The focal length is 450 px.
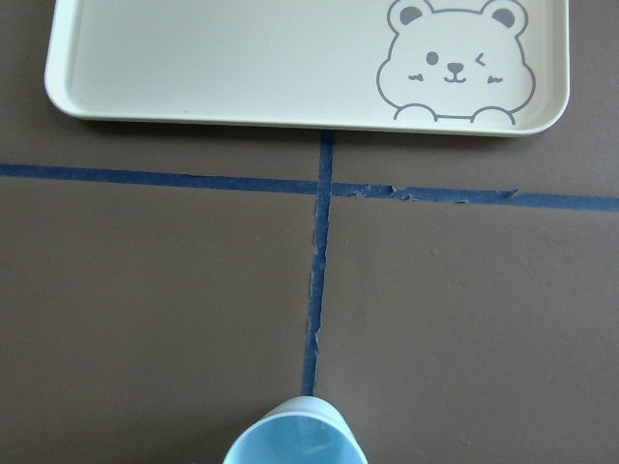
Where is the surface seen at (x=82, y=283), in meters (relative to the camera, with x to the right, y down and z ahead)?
(-0.166, 0.039, 0.325)

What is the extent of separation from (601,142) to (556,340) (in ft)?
0.470

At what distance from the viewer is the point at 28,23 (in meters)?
0.356

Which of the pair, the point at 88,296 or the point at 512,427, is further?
the point at 88,296

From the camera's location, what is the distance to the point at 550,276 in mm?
306

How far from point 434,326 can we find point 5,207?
12.88 inches

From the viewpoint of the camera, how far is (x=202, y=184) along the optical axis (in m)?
0.330

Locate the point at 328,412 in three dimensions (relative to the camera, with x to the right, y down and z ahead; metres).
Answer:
(0.010, 0.106, 0.260)

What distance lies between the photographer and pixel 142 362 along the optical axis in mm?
315

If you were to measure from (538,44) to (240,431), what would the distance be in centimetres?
34.8

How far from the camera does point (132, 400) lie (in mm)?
312

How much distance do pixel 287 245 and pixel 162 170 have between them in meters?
0.110

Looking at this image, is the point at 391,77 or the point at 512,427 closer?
the point at 512,427

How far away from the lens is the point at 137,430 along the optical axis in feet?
1.013

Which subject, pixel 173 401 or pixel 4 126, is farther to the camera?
pixel 4 126

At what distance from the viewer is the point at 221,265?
1.052 ft

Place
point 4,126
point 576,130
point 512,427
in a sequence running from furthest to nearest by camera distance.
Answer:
point 4,126
point 576,130
point 512,427

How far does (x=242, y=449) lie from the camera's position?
0.780 feet

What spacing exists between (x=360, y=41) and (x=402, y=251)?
0.528 feet

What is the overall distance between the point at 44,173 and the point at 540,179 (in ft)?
1.193

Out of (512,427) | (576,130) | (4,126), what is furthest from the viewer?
(4,126)

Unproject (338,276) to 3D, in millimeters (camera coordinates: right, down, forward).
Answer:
(20, 33, 315)

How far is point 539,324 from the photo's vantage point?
302 millimetres
